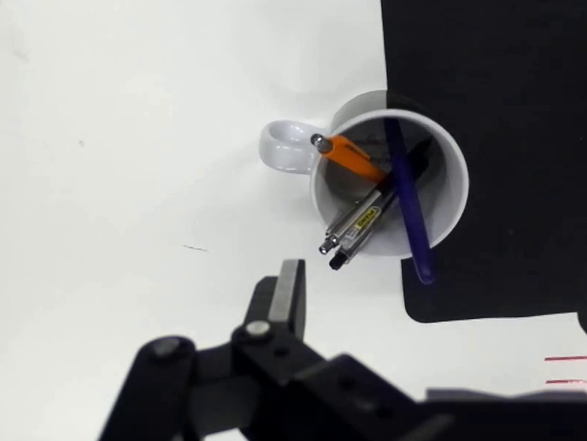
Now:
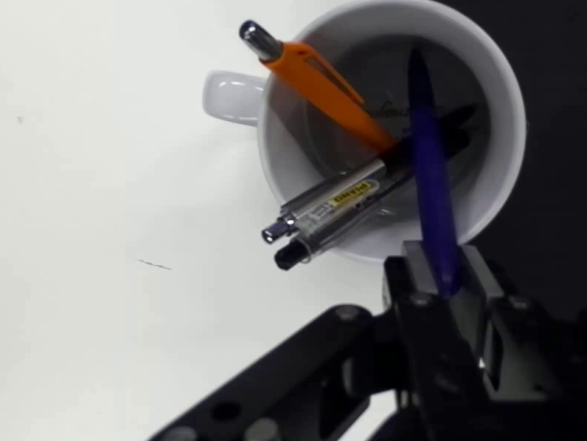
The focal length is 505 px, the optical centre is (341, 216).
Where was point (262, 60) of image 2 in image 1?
[321, 151]
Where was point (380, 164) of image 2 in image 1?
[378, 193]
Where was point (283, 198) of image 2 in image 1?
[325, 222]
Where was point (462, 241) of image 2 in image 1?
[432, 245]
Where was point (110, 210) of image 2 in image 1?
[159, 211]
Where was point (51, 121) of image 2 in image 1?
[108, 145]
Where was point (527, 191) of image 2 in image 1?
hidden
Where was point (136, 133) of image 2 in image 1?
[179, 154]
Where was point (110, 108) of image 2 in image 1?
[158, 135]
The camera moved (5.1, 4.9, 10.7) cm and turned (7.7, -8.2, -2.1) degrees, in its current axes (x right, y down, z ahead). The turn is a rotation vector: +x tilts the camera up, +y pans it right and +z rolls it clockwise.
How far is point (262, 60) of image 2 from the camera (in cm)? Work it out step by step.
Same point in image 1: (321, 151)
Lens distortion: small
Corrected for the turn = (321, 151) rotated by (-7.7, 8.2, 2.1) degrees = (395, 220)
Disparity in y = 220 - 60 = 160 px
Pixels from centre = 220 - 216 = 4 px
Depth = (focal length * move down - pixels from centre * move ahead) / disparity = (505 * 4.9 - 4 * 10.7) / 160 = (2474.5 - 42.8) / 160 = 2431.7 / 160 = 15.2 cm
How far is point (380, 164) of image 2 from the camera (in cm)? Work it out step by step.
Same point in image 1: (378, 193)
Lens distortion: small
Corrected for the turn = (378, 193) rotated by (-7.7, 8.2, 2.1) degrees = (452, 264)
Disparity in y = 264 - 164 = 100 px
Pixels from centre = 264 - 216 = 48 px
Depth = (focal length * move down - pixels from centre * move ahead) / disparity = (505 * 4.9 - 48 * 10.7) / 100 = (2474.5 - 513.6) / 100 = 1960.9 / 100 = 19.6 cm
